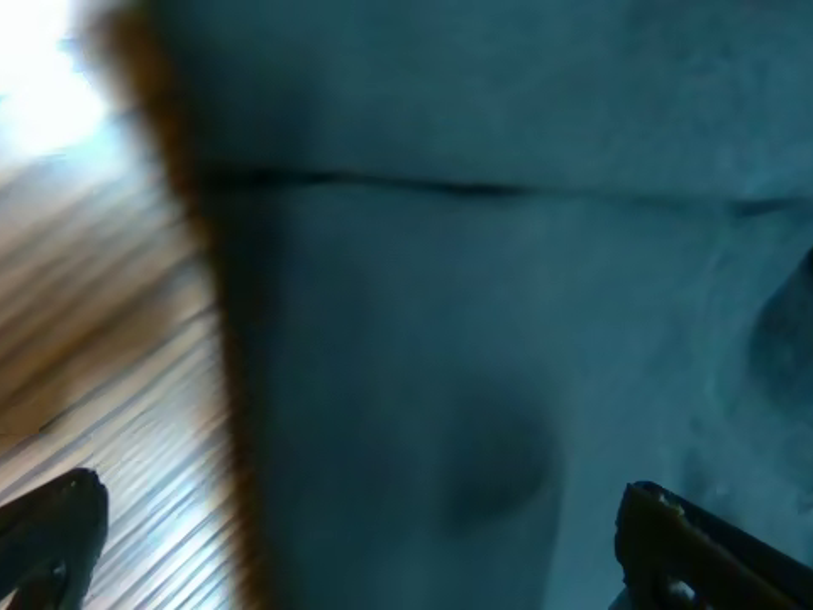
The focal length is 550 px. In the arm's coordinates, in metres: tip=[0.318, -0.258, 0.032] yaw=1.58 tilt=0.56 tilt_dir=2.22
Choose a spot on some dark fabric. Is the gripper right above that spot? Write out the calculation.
Dark fabric: at (500, 255)
Where the gripper would land: (283, 424)
Offset right in the image ~ 0.065 m
Offset up in the image ~ 0.039 m
Image right, in the arm's axes = (cos(yaw), sin(yaw)) = (cos(1.58), sin(1.58)) = (-0.009, 1.000)
Image up, in the arm's axes = (-sin(yaw), cos(yaw)) = (-1.000, -0.009)
Move = offset right * image right + offset up * image up = 0.065 * (-0.009, 1.000) + 0.039 * (-1.000, -0.009) = (-0.040, 0.065) m
Goal = tip + move = (0.318, -0.258) + (-0.040, 0.065) = (0.278, -0.193) m
Length of the move = sqrt((-0.040)**2 + 0.065**2) = 0.076 m
Lined up (within 0.02 m)? 0.076 >= 0.02, so no
